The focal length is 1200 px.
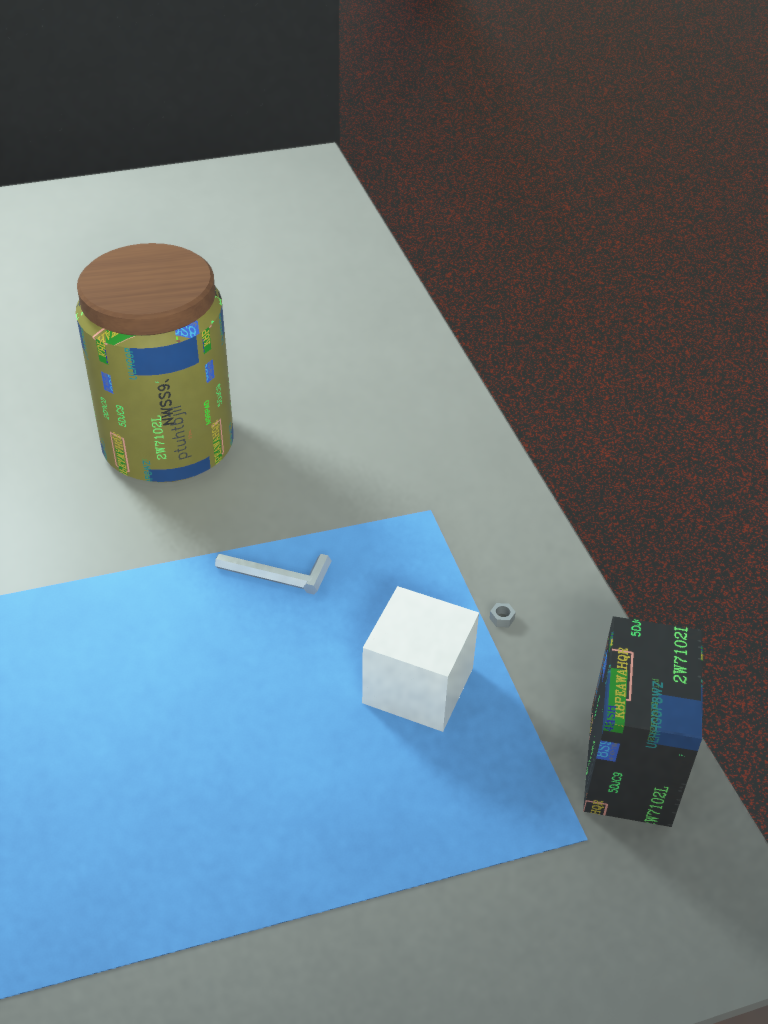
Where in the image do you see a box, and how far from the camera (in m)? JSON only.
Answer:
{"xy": [644, 721], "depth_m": 0.558}

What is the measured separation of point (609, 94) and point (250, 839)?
2433 mm

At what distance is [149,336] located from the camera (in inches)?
27.65

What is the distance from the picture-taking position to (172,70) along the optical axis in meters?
2.030

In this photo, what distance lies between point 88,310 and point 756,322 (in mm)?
1592

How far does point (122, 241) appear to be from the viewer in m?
0.995

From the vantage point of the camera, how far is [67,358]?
878 mm

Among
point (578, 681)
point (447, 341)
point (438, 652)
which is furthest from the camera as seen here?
point (447, 341)

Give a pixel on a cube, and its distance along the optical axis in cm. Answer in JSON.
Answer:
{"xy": [419, 658], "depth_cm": 62.0}

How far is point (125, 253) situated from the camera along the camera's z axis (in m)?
0.738

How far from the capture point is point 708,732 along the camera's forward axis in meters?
1.436

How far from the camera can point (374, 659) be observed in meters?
0.627

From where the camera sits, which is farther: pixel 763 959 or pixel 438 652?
pixel 438 652

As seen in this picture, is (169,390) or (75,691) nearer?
(75,691)

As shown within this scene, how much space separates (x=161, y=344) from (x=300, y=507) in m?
0.139

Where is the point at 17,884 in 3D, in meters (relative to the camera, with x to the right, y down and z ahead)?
(-0.176, 0.179, 0.576)

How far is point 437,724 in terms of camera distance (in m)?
0.642

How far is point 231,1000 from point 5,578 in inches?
11.85

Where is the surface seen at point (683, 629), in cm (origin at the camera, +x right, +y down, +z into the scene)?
(15.0, 5.9, 59.9)
